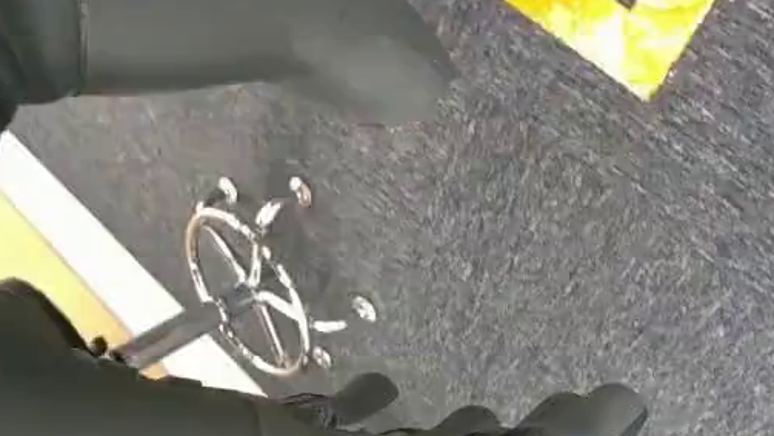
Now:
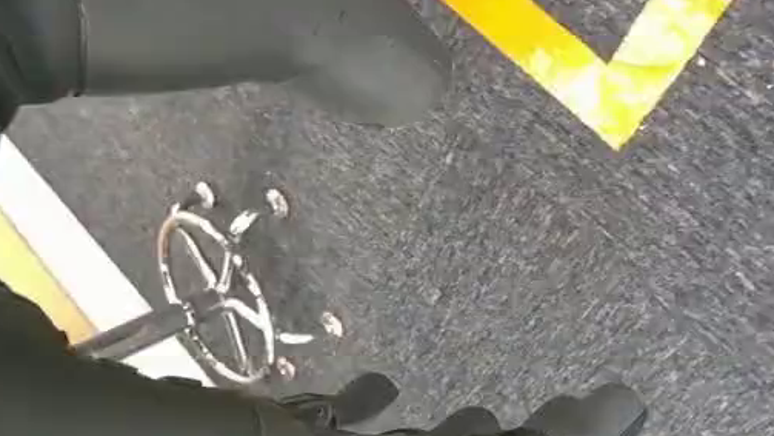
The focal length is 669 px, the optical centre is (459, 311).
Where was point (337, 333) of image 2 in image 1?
[371, 318]
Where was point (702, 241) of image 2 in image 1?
[743, 187]
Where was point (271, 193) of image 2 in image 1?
[294, 181]
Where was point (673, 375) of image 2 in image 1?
[720, 330]
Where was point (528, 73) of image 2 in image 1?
[547, 29]
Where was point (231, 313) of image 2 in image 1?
[264, 306]
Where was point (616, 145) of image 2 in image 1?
[645, 96]
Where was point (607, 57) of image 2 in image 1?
[629, 3]
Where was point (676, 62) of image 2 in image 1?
[704, 0]
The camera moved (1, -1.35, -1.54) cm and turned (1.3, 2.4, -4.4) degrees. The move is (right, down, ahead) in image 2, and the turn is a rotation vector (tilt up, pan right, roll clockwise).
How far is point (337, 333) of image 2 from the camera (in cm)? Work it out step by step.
Same point in image 1: (371, 318)
Lens distortion: small
With the camera's turn undone = (371, 318) rotated by (-1.3, -2.4, 4.4) degrees = (341, 325)
Disparity in y = 325 − 333 = -8 px, too small to triangulate
Depth by eye ≈ 110.8 cm
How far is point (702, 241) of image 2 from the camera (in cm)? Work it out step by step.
Same point in image 1: (743, 187)
Lens distortion: small
With the camera's turn undone = (743, 187) rotated by (-1.3, -2.4, 4.4) degrees = (717, 225)
Disparity in y = 225 − 241 = -16 px
Pixels from centre = 225 − 311 = -86 px
Depth = (focal length × move down − pixels from centre × move ahead) ÷ disparity = (669 × (-1.35) − (-86) × (-1.54)) ÷ (-16) = (-903.15 − 132.44) ÷ (-16) = -1035.59 ÷ (-16) = 64.7 cm
